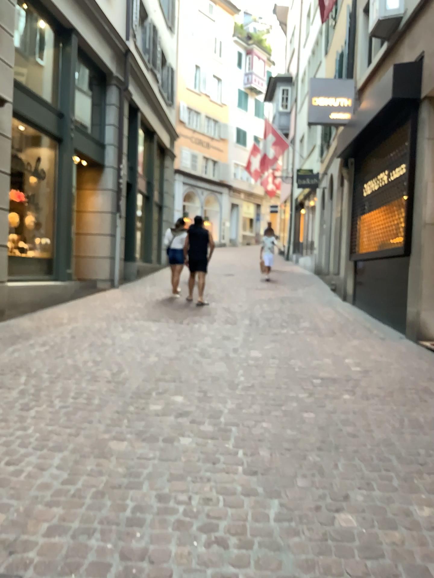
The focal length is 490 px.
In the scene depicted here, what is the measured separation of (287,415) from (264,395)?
0.44 m

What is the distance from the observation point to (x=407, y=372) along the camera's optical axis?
4500mm

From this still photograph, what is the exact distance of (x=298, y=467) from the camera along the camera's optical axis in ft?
8.74

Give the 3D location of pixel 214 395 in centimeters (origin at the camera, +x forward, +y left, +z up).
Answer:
(383, 1, -88)

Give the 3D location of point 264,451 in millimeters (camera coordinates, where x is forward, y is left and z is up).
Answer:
(2852, -283, -989)

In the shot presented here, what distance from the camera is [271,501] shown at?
2320mm

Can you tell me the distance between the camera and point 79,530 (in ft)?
6.79

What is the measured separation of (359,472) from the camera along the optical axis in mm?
2623

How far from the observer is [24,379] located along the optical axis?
13.3ft

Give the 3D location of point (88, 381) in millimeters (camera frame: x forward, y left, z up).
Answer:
(4062, 1066, -825)

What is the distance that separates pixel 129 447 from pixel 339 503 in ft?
4.04

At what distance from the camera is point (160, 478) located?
8.23 feet

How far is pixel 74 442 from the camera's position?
2.92m

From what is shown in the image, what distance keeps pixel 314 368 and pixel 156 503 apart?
2620 mm

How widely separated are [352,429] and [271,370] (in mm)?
1375

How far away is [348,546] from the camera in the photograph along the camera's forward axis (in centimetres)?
201
